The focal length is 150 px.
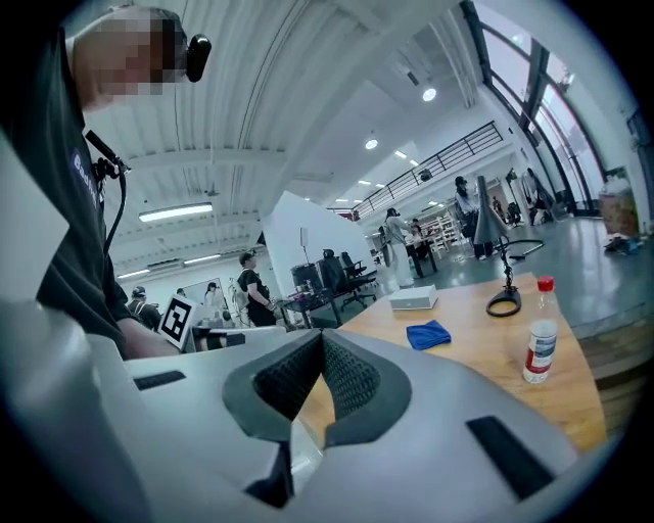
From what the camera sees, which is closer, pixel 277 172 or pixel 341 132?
pixel 277 172

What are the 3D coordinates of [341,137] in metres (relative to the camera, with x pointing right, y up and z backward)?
(0.420, 2.985, -3.262)

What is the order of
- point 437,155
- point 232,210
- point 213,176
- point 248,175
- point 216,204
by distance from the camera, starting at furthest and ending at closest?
point 437,155
point 232,210
point 216,204
point 248,175
point 213,176

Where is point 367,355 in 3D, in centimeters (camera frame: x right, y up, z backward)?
(2.2, -5.1, -6.9)

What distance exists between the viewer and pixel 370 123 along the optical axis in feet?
9.747

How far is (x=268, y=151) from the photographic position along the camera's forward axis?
186.2 centimetres

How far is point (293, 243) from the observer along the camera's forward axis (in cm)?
370.6

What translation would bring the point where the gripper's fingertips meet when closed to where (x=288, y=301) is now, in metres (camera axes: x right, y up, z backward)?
(-0.500, -0.576, -1.962)

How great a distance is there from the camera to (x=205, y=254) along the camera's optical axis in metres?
3.984

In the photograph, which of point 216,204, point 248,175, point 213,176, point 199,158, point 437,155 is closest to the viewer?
point 199,158

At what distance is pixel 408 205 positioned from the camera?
5449 mm

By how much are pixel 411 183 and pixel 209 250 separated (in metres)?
7.395

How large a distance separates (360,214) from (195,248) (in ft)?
20.243

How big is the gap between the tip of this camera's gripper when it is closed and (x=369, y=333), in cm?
70.5

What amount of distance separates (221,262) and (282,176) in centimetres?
362.5

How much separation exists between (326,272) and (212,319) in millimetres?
2878

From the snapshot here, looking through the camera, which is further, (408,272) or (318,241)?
(318,241)

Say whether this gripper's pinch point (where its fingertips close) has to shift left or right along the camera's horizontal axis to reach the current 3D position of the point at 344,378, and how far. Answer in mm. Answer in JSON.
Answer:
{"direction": "right", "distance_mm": 19}

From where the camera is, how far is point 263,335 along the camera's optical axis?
0.174 metres

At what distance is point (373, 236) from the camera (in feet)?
19.857

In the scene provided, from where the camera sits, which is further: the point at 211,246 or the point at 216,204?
the point at 211,246

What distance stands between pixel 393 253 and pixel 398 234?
36.7 cm

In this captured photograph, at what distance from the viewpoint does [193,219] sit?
9.070 feet

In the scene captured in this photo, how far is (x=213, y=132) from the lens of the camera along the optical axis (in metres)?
1.034

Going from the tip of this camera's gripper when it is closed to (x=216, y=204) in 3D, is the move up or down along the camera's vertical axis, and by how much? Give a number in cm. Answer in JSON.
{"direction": "up", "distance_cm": 107.0}

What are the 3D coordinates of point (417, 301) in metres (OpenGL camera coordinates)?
(0.491, -0.239, -0.728)

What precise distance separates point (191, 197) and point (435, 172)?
694.0 centimetres
